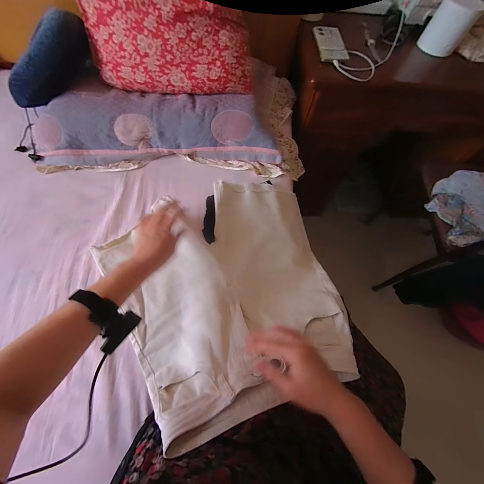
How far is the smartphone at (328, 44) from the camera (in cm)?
64.6
